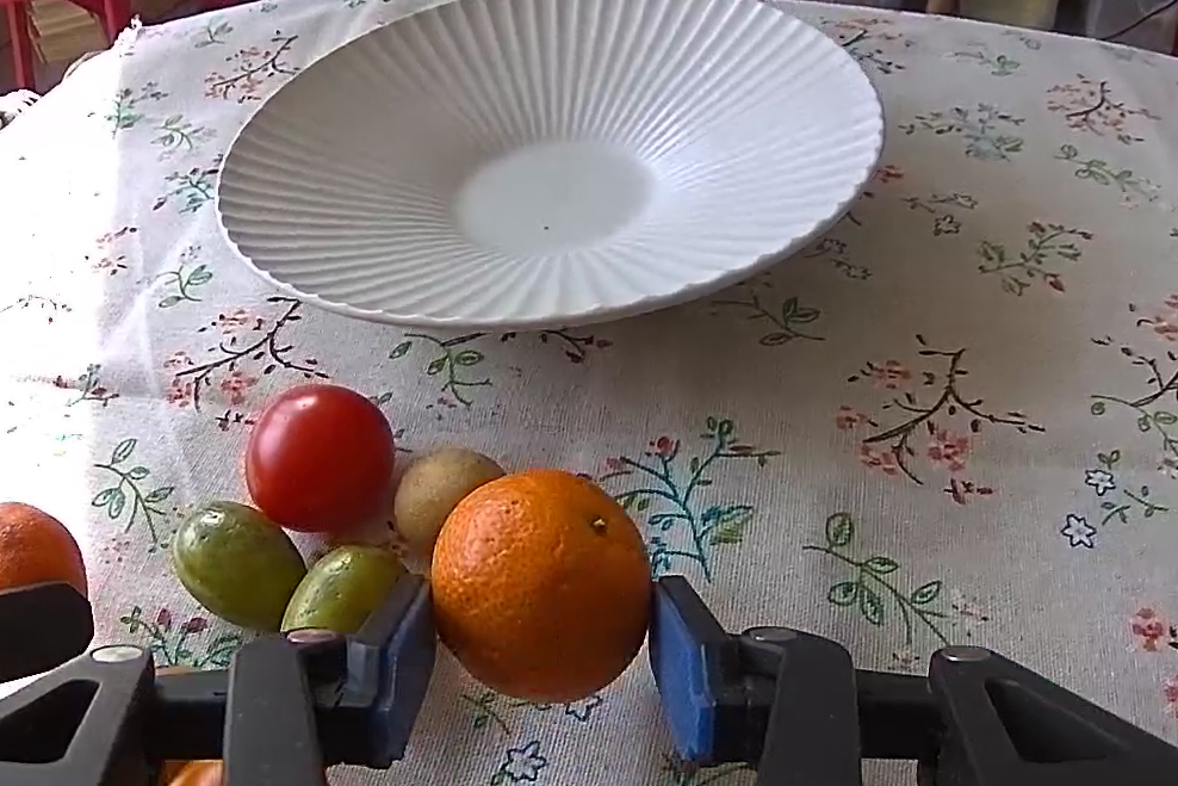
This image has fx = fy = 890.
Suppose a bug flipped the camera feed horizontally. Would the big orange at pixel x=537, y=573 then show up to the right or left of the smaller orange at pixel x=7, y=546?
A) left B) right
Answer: A
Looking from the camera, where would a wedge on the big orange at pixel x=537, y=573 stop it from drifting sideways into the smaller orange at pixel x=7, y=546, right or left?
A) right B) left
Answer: B
